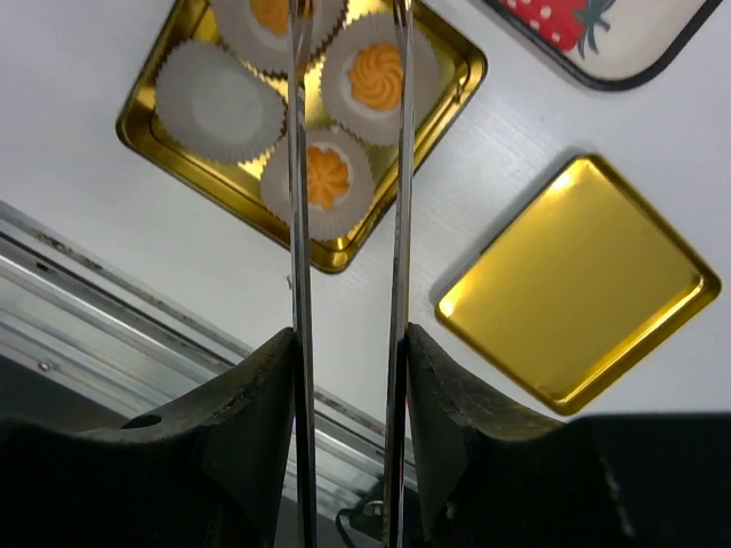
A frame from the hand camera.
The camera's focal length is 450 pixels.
Length of the straight line joining the point at 541,194 and the point at 355,195 (cm)?
14.2 cm

Distance from camera to the point at 659,409: does it exceed 60 cm? Reply YES or NO.
NO

Is the separation between the point at 535,443 and the camera under 10 cm? Reply YES or NO.
YES

